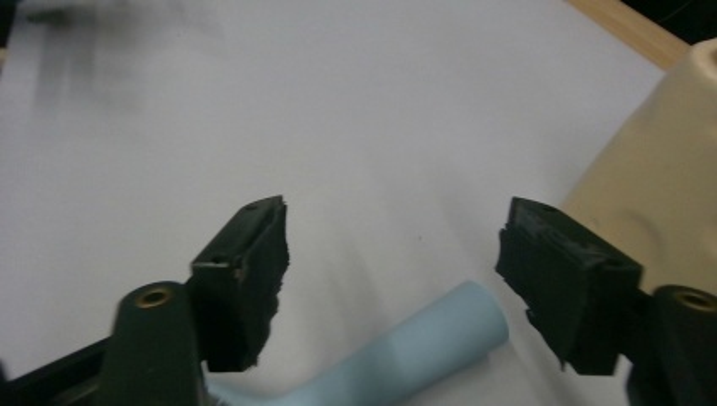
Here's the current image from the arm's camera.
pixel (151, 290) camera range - 7 centimetres
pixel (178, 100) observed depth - 27 centimetres
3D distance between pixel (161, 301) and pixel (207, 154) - 19 centimetres
